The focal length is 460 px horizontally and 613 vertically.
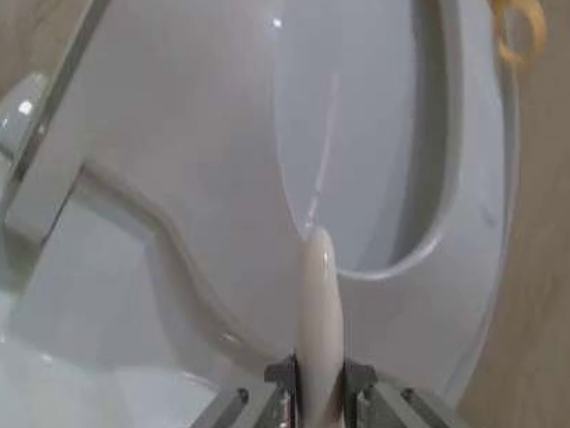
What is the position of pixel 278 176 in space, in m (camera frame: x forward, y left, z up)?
(0.304, 0.005, 0.018)

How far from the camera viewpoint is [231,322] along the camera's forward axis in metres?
0.334

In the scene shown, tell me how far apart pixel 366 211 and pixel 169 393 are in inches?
8.74

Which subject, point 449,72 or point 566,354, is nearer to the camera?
point 449,72

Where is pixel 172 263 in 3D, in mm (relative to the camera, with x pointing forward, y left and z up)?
(308, 77, -25)

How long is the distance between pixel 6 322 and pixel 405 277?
0.281 meters

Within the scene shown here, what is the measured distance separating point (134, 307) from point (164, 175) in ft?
0.232

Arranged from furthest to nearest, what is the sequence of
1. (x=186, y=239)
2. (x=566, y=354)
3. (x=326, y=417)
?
(x=566, y=354) > (x=186, y=239) > (x=326, y=417)

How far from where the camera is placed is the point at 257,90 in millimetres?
290

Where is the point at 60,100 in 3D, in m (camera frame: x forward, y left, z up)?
(0.251, 0.122, 0.046)

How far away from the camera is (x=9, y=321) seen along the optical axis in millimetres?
266

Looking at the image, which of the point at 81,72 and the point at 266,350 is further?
the point at 266,350

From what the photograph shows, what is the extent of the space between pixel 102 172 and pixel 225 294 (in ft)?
0.335

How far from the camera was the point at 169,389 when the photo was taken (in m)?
0.309

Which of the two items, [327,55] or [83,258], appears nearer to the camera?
[83,258]

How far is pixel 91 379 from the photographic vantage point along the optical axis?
11.22 inches

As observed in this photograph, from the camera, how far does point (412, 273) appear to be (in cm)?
37.1

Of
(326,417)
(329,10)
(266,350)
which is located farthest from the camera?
(329,10)

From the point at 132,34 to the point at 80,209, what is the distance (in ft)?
0.277

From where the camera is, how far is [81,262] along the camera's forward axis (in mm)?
279

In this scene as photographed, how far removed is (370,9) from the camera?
1.430 feet

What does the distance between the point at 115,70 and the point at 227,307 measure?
140mm

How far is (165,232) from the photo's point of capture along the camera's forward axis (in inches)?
11.79
